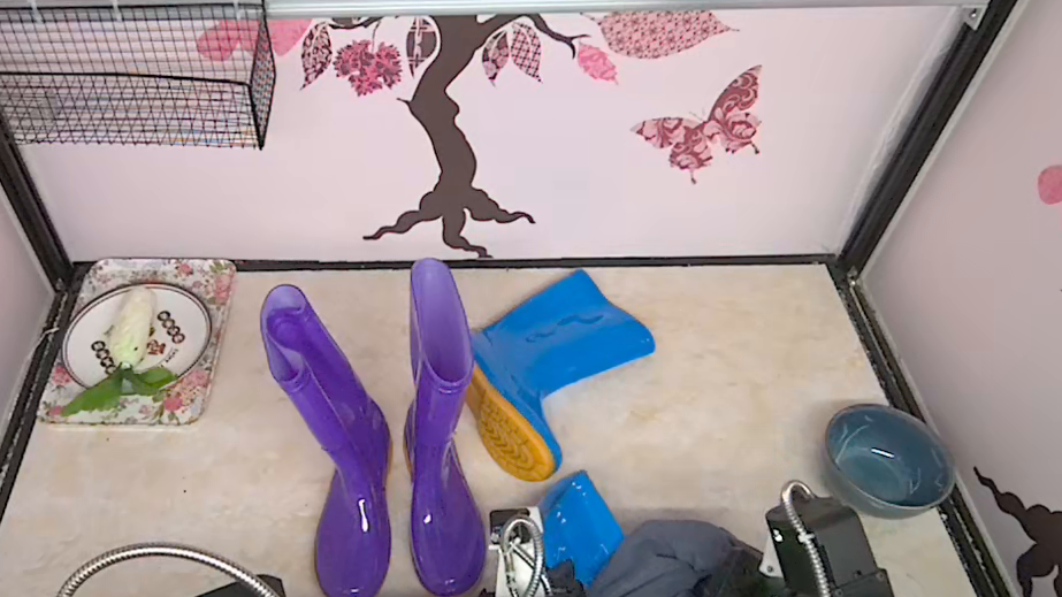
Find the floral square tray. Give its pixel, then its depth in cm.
(145, 341), 109.8 cm
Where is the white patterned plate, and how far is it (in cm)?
(183, 324), 114.9 cm
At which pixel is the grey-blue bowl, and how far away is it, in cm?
(885, 465), 100.4 cm
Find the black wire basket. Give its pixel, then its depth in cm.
(169, 81), 82.1 cm
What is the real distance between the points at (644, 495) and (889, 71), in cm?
63.3
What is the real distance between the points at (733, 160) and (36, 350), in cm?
102.1
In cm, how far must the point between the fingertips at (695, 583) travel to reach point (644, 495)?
16.6
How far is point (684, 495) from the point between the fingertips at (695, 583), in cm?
17.4
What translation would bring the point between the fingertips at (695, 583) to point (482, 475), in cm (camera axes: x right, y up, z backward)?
-19.9, 7.8, -18.6
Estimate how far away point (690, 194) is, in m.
1.20
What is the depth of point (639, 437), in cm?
105.1
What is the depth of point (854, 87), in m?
1.09
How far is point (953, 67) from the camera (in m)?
1.00
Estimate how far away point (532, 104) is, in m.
1.08
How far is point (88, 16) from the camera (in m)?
0.93
